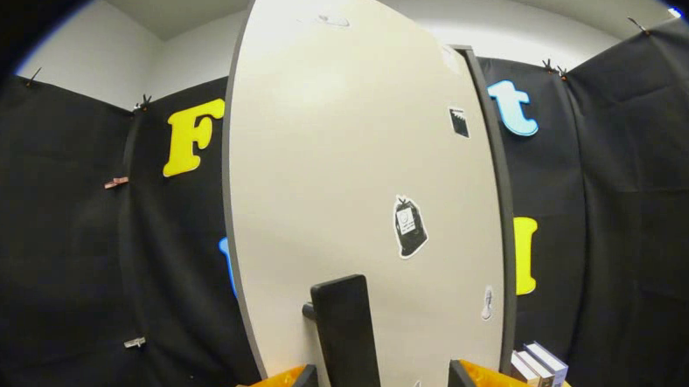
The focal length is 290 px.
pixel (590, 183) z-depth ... 32.0 in.
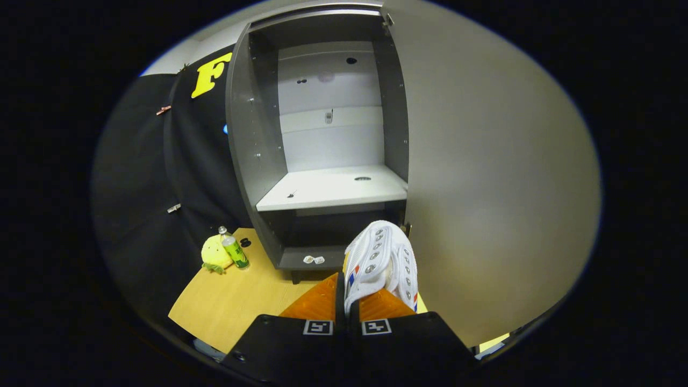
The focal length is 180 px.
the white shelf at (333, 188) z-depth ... 16.1 in.
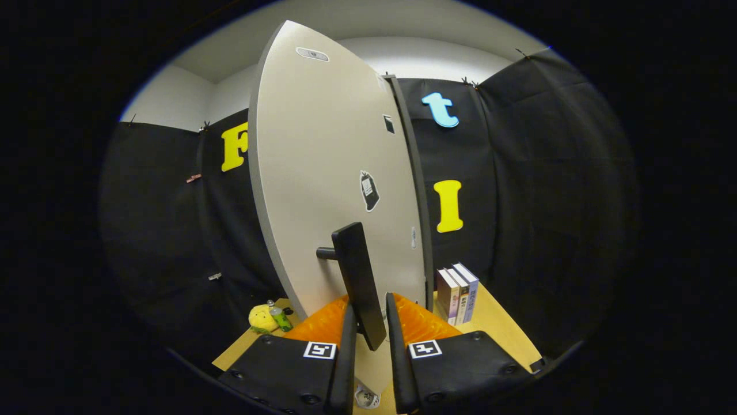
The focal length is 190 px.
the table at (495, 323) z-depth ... 18.6 in.
